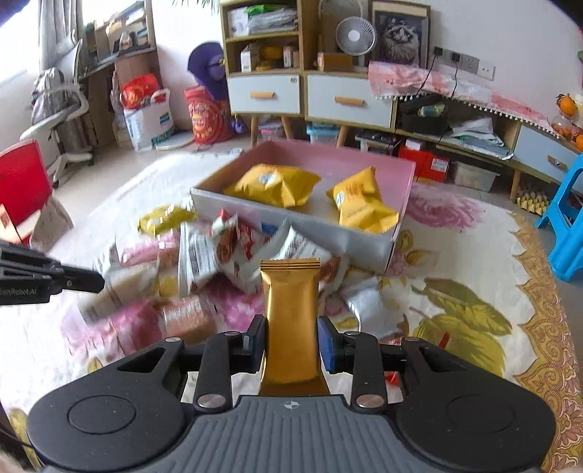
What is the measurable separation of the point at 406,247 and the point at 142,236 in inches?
13.75

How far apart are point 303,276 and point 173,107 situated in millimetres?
1943

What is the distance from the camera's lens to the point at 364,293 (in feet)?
0.773

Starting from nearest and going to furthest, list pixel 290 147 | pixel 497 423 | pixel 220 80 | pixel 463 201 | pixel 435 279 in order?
pixel 497 423 < pixel 435 279 < pixel 463 201 < pixel 290 147 < pixel 220 80

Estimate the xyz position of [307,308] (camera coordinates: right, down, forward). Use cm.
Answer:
(0.7, 2.5, 12.9)

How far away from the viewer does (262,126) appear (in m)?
1.271

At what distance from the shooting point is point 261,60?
1.066 m

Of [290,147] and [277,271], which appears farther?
[290,147]

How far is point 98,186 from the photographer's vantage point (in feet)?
4.108

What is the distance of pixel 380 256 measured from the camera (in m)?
0.252

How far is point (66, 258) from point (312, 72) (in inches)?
42.68

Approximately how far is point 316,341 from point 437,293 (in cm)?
18.8

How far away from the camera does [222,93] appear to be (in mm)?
1198

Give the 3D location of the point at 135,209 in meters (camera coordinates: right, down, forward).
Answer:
(-0.265, -0.082, 0.396)

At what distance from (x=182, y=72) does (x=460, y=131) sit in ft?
5.464

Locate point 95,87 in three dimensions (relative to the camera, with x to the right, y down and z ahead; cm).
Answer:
(-156.5, -135.5, 139.4)

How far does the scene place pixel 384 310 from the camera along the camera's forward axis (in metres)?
0.223

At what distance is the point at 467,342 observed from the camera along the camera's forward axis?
0.205m

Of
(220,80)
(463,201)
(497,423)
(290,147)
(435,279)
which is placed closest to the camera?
(497,423)

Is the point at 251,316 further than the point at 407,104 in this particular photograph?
No

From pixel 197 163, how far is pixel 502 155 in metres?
1.117

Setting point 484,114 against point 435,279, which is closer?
point 435,279

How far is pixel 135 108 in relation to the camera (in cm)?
130.2
